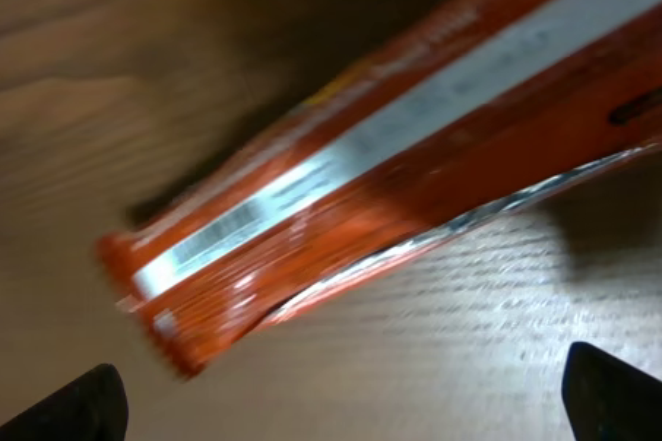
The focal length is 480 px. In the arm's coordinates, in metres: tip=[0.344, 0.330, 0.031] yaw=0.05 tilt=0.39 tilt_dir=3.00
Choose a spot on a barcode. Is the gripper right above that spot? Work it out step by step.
Barcode: at (243, 218)
Going straight down, the gripper lands at: (387, 304)
Error right in the image ~ -0.033 m
Error up in the image ~ 0.027 m
Image right, in the arm's axes = (cos(yaw), sin(yaw)) = (cos(0.05), sin(0.05)) = (0.999, 0.050)
Image up, in the arm's axes = (-sin(yaw), cos(yaw)) = (-0.050, 0.999)
Move = error right * image right + error up * image up = -0.033 * (0.999, 0.050) + 0.027 * (-0.050, 0.999) = (-0.034, 0.025) m
Goal = tip + move = (0.344, 0.330) + (-0.034, 0.025) = (0.310, 0.355) m
Distance to move = sqrt((-0.034)**2 + 0.025**2) = 0.042 m
Lined up (within 0.02 m)? 0.042 >= 0.02, so no
